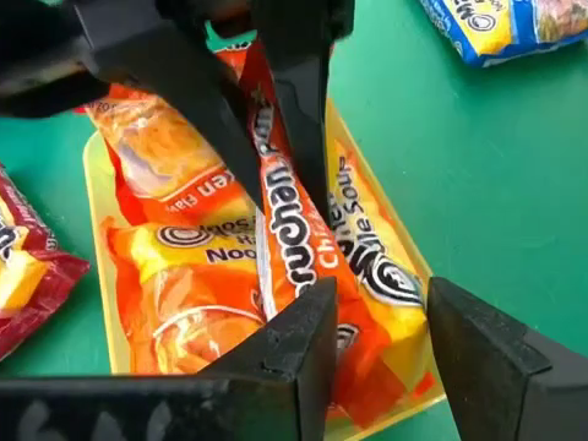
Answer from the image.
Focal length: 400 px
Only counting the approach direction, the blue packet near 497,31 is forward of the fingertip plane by 21.7 cm.
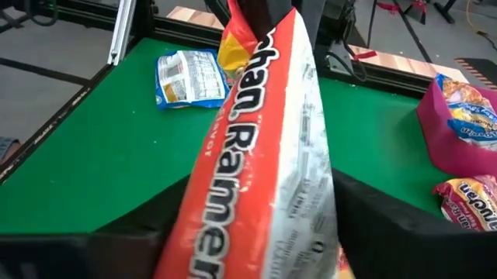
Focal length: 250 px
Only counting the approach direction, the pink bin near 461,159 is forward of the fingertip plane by 23.7 cm.
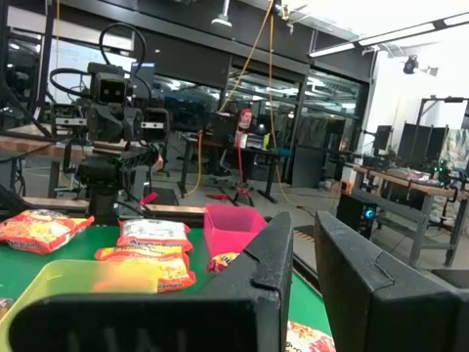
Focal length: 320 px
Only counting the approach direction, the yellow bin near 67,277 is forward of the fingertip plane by 19.7 cm.
